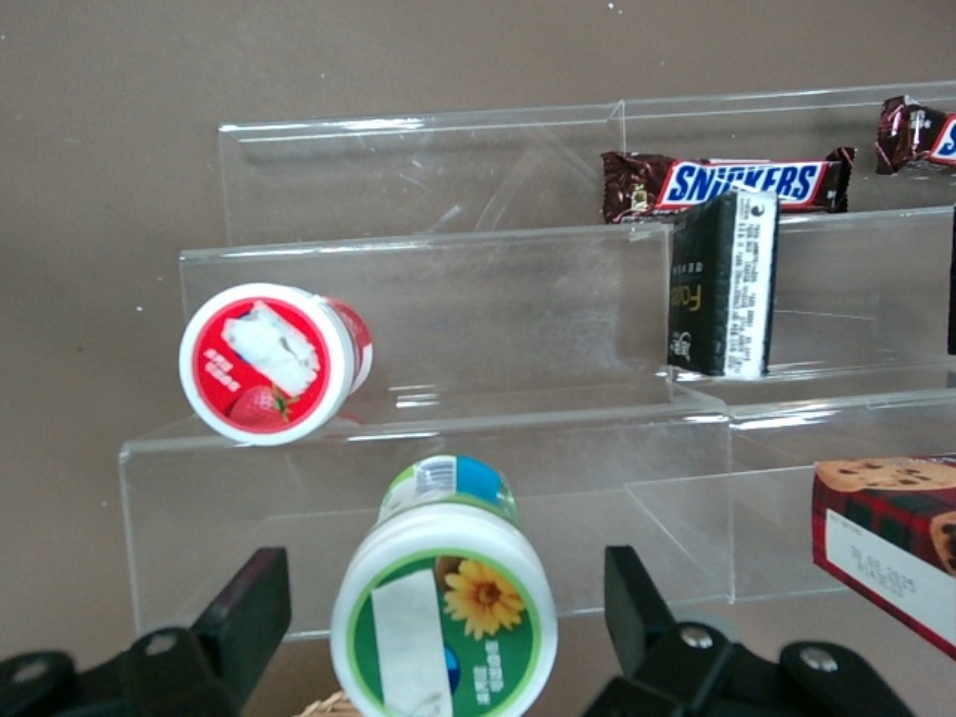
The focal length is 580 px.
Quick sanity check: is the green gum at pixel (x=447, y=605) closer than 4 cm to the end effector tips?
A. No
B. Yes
B

